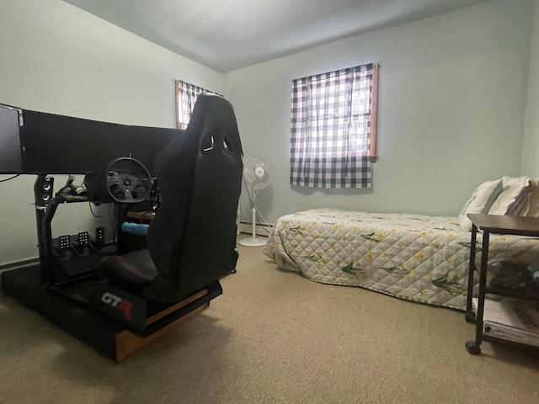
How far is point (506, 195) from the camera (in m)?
1.830
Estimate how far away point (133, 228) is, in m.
2.125
